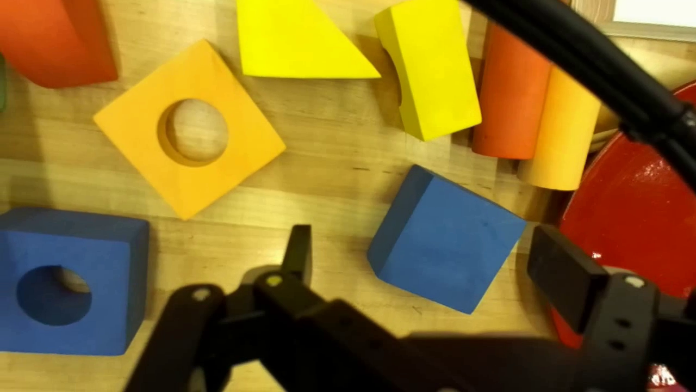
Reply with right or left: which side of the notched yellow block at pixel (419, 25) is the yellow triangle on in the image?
Left.
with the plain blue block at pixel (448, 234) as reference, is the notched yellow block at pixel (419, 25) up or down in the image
Up.
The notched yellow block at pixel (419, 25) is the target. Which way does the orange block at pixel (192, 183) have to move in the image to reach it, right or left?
Right.
